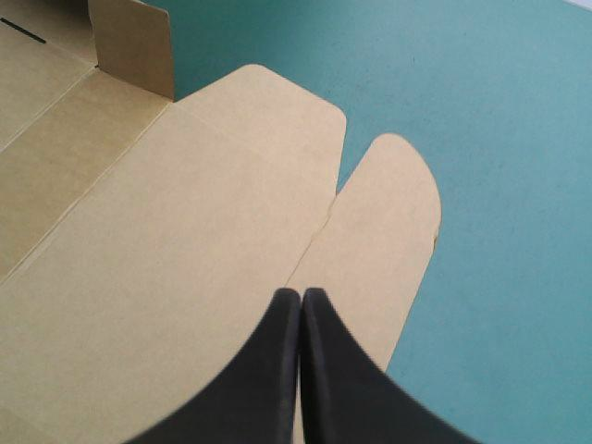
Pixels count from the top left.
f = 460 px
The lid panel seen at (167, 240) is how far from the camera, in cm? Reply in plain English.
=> From the lens, the lid panel seen at (167, 240) is about 38.7 cm away.
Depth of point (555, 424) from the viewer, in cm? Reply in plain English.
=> Point (555, 424) has a depth from the camera of 36.1 cm.
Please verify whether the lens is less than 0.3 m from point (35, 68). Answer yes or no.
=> no
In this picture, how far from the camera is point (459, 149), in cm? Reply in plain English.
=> Measured from the camera, point (459, 149) is 47.4 cm away.
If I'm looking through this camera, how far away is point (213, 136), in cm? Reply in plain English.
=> Relative to the camera, point (213, 136) sits at a depth of 44.3 cm.
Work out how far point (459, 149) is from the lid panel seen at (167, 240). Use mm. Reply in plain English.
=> Measured point to point, point (459, 149) and the lid panel seen at (167, 240) are 303 mm apart.
